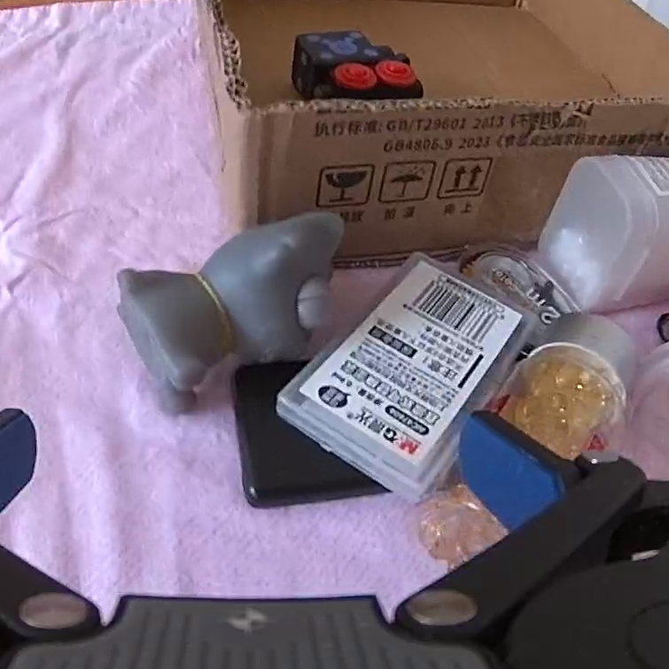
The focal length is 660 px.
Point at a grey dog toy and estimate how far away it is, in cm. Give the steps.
Location: (252, 306)
Opposite edges: (135, 346), (328, 285)
Size in the image = √((328 - 135)² + (346 - 285)²) = 202 px
Actual size ≈ 6.4 cm
Depth = focal length × actual size / size in the image = 660 × 6.4 / 202 = 20.9 cm
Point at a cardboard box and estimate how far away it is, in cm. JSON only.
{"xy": [538, 66], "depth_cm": 37.8}
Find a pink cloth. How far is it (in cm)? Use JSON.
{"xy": [41, 150], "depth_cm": 31.6}
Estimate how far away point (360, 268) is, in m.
0.269
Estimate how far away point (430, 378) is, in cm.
20.7
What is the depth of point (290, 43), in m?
0.379
